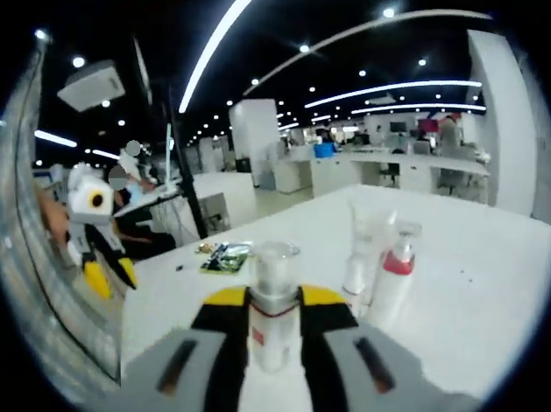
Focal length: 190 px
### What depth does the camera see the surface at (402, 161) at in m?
It's about 1.82 metres away.

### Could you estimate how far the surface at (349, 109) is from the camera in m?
Looks like 5.20 metres.

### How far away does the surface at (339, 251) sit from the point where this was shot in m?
Its depth is about 0.41 metres.

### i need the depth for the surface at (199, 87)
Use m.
Depth: 3.33 metres.

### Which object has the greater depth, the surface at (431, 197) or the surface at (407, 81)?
The surface at (407, 81) is further away.

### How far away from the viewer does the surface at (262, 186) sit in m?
It's about 4.75 metres away.

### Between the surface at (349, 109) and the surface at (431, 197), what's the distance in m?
approx 5.87 metres

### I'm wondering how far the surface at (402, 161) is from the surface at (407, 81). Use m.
roughly 3.29 metres

